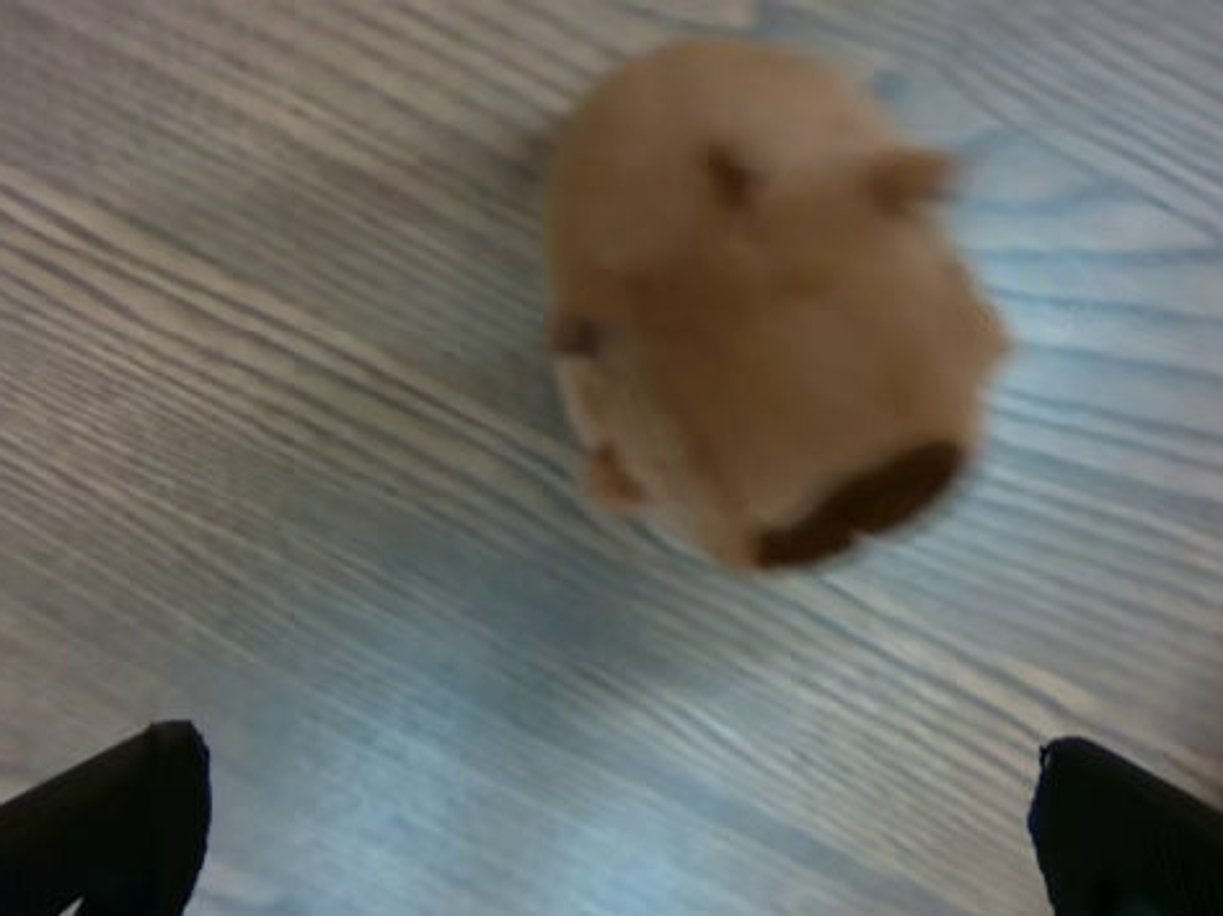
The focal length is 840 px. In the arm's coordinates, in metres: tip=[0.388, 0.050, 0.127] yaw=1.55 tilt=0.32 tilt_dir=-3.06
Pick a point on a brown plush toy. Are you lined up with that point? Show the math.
Brown plush toy: at (776, 335)
Where the gripper would land: (641, 524)
Gap right in the image ≈ 0.021 m
Gap up in the image ≈ 0.049 m
Image right, in the arm's axes = (cos(yaw), sin(yaw)) = (cos(1.55), sin(1.55)) = (0.021, 1.000)
Image up, in the arm's axes = (-sin(yaw), cos(yaw)) = (-1.000, 0.021)
Move = gap right · image right + gap up · image up = 0.021 · (0.021, 1.000) + 0.049 · (-1.000, 0.021) = (-0.049, 0.022) m
Target = tip + move = (0.388, 0.050) + (-0.049, 0.022) = (0.339, 0.072) m
Length of the move = √((-0.049)² + 0.022²) = 0.054 m
Lined up (within 0.02 m)? 0.054 ≥ 0.02, so no
